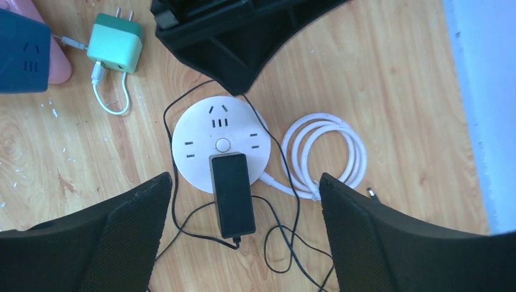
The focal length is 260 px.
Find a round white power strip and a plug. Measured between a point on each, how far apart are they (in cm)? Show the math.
Round white power strip: pixel (219, 129), depth ≈ 26.7 cm
Plug: pixel (115, 45), depth ≈ 24.7 cm
Difference across the image ≈ 12.5 cm
Depth difference = 26.7 - 24.7 = 2.0 cm
Distance = √(difference across the image² + depth difference²) = √(12.5² + 2.0²) = 12.7 cm
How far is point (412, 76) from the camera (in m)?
0.345
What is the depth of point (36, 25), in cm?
20.9
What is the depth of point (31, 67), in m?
0.211
